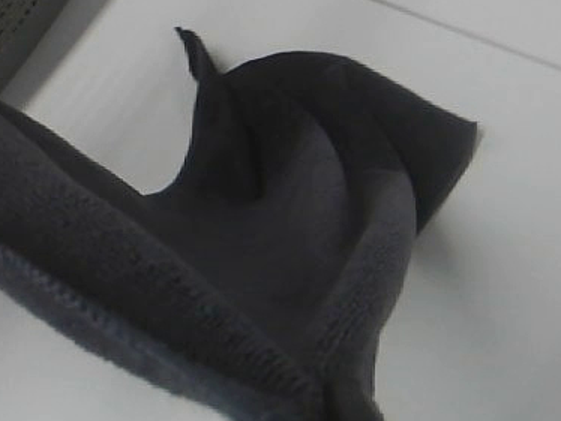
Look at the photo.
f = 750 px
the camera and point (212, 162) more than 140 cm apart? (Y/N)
N
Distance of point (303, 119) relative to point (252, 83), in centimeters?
6
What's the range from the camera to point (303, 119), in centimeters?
59
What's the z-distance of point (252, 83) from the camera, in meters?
0.62
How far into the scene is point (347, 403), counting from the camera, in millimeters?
106
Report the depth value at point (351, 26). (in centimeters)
63
